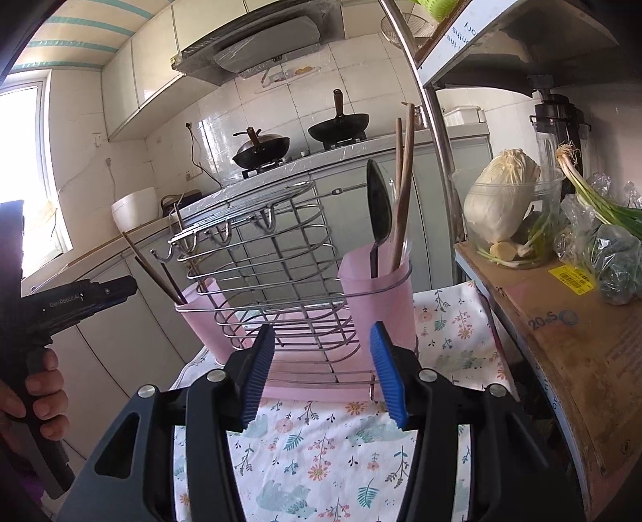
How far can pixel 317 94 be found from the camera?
1255mm

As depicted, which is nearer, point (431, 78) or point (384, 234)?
point (384, 234)

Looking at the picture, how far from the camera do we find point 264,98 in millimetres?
1295

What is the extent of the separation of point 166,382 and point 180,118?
174.1cm

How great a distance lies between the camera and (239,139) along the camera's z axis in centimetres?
142.8

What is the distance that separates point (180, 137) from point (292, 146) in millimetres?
892

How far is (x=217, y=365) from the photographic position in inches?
15.27

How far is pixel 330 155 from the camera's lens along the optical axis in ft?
2.92

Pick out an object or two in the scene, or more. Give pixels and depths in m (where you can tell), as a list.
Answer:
- steel shelf post (437, 141): 0.424 m
- cabbage tub (502, 201): 0.307 m
- black spoon (379, 209): 0.135 m
- cardboard box (562, 341)
- rack (261, 257)

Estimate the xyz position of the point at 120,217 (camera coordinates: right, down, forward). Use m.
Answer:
(-1.203, -0.285, 1.093)

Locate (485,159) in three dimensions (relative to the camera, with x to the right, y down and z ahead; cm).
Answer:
(67.2, -43.6, 78.9)

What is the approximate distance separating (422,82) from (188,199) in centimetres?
138.6

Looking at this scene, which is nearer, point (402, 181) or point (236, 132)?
point (402, 181)

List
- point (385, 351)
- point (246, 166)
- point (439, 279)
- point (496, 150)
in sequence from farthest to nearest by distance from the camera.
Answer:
point (246, 166) → point (439, 279) → point (496, 150) → point (385, 351)

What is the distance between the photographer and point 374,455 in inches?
7.38

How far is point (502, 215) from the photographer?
1.023 feet

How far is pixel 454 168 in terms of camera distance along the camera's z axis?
0.44 meters

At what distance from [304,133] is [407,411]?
157.1 centimetres
